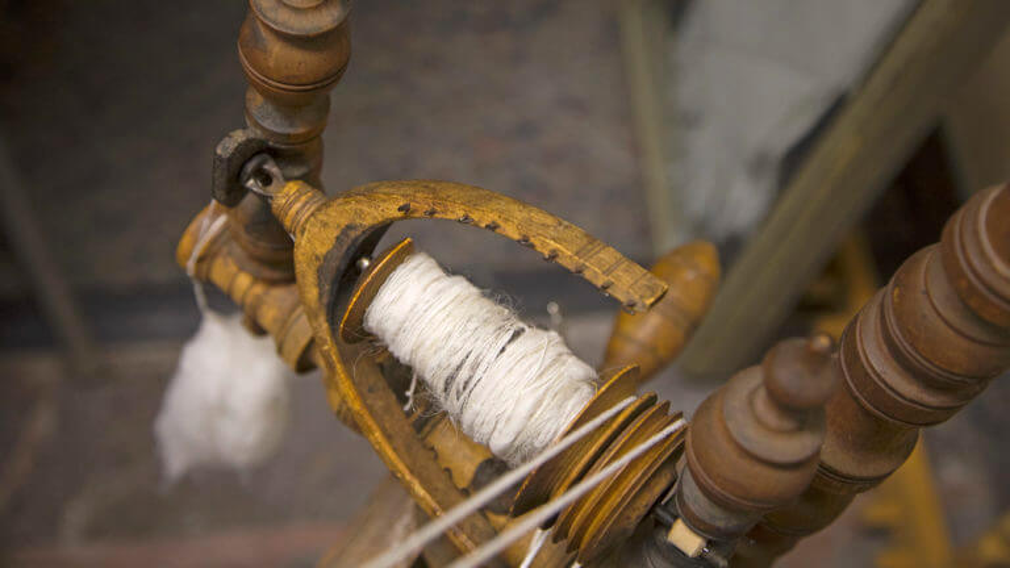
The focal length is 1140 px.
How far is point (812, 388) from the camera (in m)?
0.312
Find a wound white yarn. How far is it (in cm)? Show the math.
Pixel: (480, 358)
Edge pixels: (383, 284), (564, 426)
Apparent span = √((564 − 383)² + (426 − 284)²) = 230 px
True span ≈ 8.0 cm
Depth = focal length × true span ÷ apparent span = 1140 × 8.0 ÷ 230 = 39.7 cm
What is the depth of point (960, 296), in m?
0.326
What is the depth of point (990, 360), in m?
0.331
